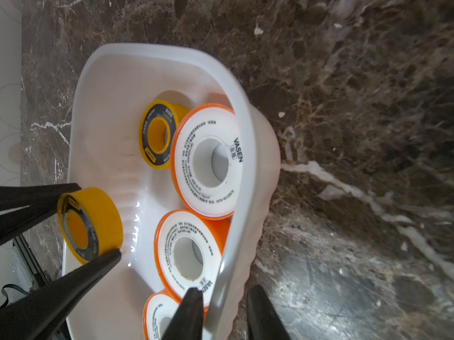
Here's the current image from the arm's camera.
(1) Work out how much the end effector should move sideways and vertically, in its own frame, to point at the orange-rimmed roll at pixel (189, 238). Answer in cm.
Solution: left 2.8, down 2.3
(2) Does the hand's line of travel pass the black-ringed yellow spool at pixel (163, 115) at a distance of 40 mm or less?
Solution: No.
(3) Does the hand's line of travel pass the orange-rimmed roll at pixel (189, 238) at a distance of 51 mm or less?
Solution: Yes.
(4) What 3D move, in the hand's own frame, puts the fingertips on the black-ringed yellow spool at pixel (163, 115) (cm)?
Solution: left 5.2, up 5.6, forward 11.0
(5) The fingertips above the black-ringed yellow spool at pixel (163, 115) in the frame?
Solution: No.
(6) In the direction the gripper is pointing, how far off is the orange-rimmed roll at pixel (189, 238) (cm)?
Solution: 6.3
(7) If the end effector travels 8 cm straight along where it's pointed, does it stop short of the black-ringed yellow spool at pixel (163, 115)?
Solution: Yes.
